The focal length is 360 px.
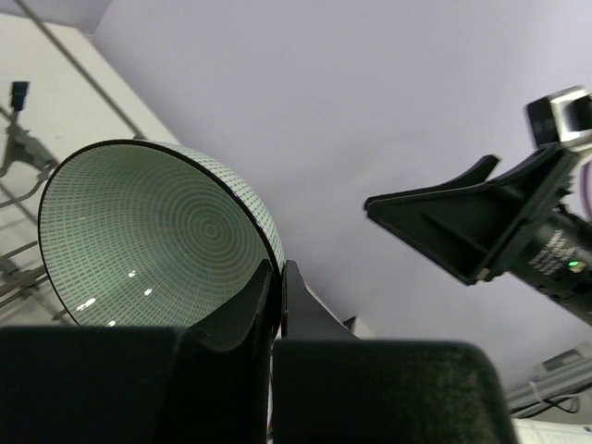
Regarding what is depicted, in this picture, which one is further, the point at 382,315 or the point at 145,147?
the point at 382,315

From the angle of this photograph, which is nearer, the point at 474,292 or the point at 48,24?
the point at 48,24

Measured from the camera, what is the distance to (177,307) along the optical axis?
0.625ft

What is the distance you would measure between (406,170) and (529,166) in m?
0.39

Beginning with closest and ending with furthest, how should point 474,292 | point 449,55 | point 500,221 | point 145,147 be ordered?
point 145,147 → point 500,221 → point 449,55 → point 474,292

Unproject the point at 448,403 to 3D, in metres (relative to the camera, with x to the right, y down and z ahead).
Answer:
(0.012, 0.015, 0.029)

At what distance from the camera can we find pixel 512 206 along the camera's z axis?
222 mm

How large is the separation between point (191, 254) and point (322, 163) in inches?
17.93

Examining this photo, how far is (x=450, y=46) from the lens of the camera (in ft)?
1.71

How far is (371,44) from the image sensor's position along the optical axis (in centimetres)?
54.4

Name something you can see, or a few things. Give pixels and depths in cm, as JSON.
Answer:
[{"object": "green bowl", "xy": [147, 230], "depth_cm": 18.9}]

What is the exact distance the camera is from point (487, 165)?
1.006ft

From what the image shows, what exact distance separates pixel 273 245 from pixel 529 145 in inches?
21.92

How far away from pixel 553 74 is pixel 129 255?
0.59m

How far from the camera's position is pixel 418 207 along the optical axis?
0.765 ft

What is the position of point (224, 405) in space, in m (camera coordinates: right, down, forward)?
(-0.010, 0.027, 0.053)

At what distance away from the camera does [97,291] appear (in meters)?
0.18

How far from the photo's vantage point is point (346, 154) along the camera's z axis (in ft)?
2.00
